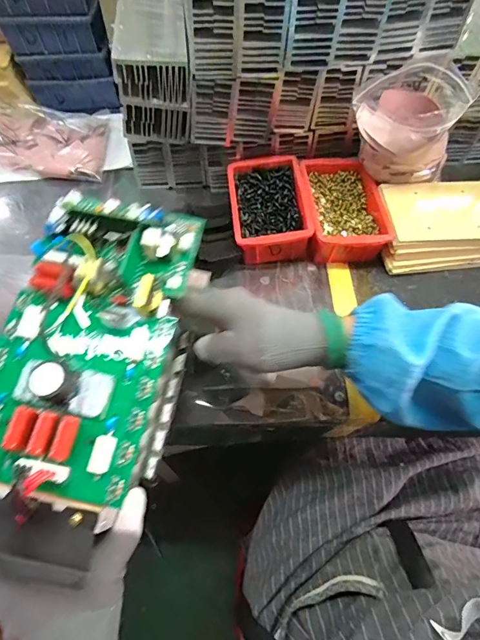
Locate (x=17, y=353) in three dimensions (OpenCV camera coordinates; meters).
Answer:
(-0.164, 0.024, 0.286)

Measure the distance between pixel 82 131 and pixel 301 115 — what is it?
326 mm

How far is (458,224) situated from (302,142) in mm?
228

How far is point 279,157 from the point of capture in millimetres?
531

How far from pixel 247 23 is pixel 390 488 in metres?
0.544

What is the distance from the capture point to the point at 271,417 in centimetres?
42.7

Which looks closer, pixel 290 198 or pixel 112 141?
pixel 290 198

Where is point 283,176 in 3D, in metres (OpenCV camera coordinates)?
(0.060, -0.198, 0.536)

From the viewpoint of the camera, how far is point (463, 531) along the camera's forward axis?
0.469 meters

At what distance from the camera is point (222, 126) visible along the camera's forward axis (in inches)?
19.14

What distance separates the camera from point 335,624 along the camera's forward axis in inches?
14.42

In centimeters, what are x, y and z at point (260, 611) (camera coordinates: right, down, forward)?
(2.3, 32.6, 43.3)

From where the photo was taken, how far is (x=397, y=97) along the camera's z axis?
0.477 meters

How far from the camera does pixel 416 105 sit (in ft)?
1.553

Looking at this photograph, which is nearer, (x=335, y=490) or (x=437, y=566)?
(x=437, y=566)

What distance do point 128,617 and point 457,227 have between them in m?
1.119

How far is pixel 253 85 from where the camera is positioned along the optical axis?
0.445 metres

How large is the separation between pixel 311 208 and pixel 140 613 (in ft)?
3.503

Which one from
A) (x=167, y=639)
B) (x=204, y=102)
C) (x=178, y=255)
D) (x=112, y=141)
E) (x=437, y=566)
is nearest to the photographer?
(x=178, y=255)

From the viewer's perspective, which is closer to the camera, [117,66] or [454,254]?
[117,66]

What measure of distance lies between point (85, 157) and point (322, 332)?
463mm

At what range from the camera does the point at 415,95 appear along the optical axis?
468 mm

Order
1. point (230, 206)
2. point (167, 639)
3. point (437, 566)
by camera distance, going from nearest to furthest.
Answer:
point (437, 566), point (230, 206), point (167, 639)
